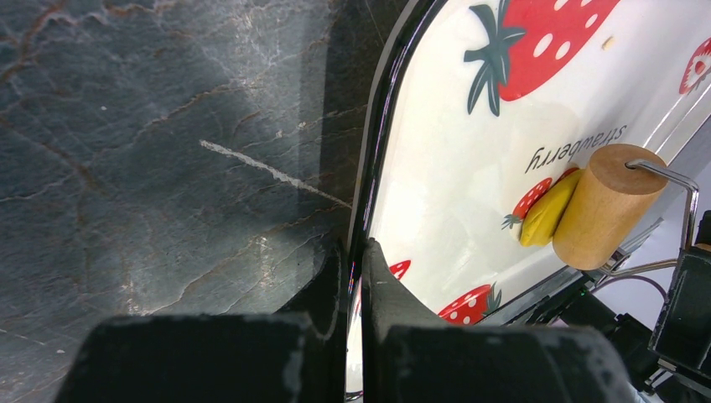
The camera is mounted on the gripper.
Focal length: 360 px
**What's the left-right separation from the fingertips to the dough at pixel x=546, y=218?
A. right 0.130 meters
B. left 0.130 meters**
A

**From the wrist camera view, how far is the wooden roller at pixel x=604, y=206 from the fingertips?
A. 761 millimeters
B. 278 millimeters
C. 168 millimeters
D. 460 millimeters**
C

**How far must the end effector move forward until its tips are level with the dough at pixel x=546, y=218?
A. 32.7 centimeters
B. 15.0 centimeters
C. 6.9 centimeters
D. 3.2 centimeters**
C

